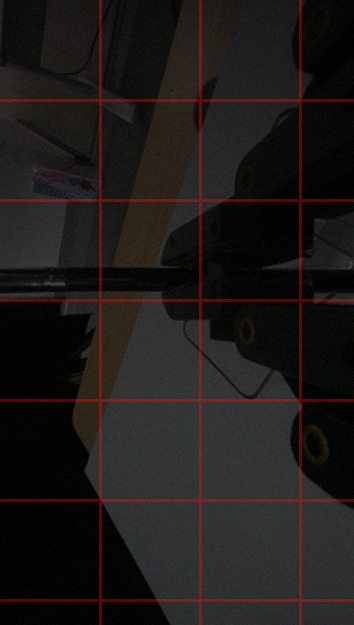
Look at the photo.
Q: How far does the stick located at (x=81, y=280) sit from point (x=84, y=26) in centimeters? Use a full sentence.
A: The 3D distance between point (x=84, y=26) and the stick located at (x=81, y=280) comes to 200.9 cm.
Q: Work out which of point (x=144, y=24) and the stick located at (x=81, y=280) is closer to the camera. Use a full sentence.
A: Of point (x=144, y=24) and the stick located at (x=81, y=280), the shallower in depth is the stick located at (x=81, y=280).
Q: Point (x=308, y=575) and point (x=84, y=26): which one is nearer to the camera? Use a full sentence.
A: When point (x=308, y=575) and point (x=84, y=26) are compared by distance to the camera, the closer is point (x=308, y=575).
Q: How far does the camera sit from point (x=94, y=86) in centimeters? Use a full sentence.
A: In camera coordinates, point (x=94, y=86) has a depth of 149.6 cm.
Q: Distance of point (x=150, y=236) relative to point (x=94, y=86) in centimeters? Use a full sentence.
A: Measured in 3D, the distance from point (x=94, y=86) to point (x=150, y=236) is 144.3 cm.
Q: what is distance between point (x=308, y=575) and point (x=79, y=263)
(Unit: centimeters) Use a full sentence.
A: The vector from point (x=308, y=575) to point (x=79, y=263) has a length of 176.8 cm.
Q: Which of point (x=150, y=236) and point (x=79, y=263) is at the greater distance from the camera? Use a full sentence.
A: Comparing point (x=79, y=263) and point (x=150, y=236), the more distant object is point (x=79, y=263).
